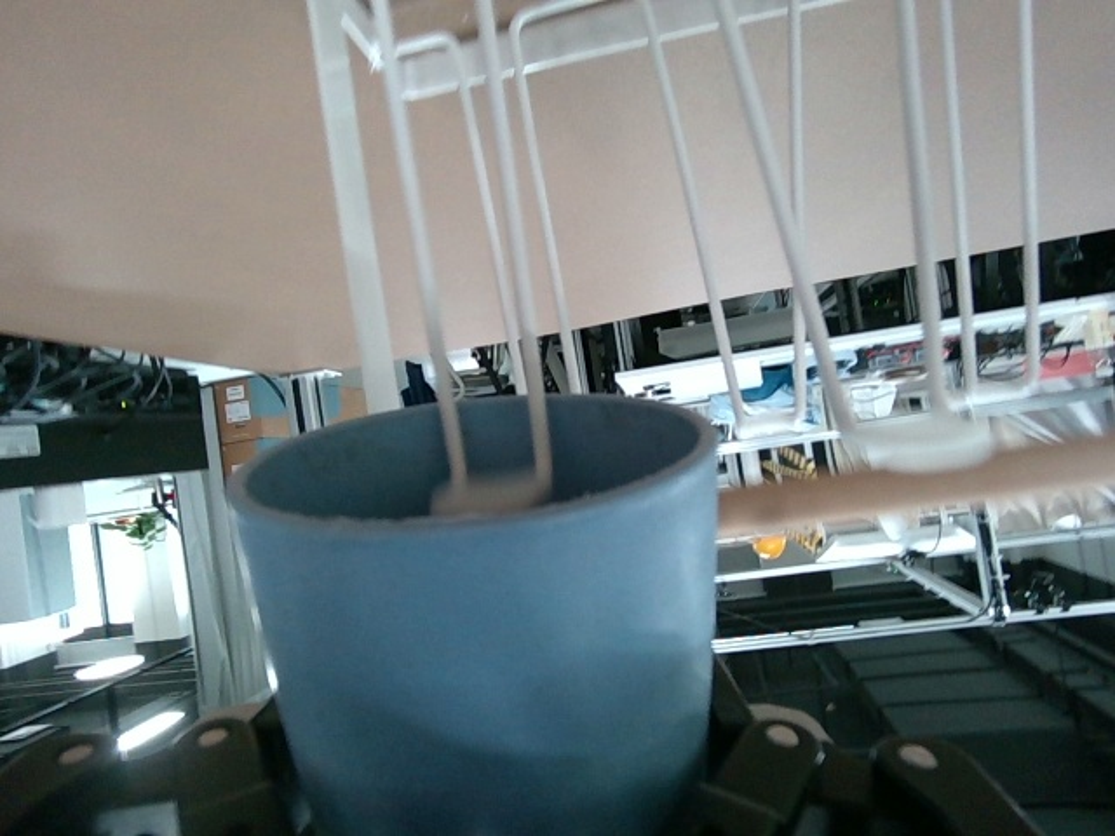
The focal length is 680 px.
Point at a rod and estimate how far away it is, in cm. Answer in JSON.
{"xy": [976, 479], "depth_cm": 15.1}
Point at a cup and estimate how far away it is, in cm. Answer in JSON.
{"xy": [478, 626], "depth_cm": 8.3}
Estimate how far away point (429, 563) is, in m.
0.081
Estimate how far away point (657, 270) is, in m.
0.628
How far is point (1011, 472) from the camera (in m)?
0.149
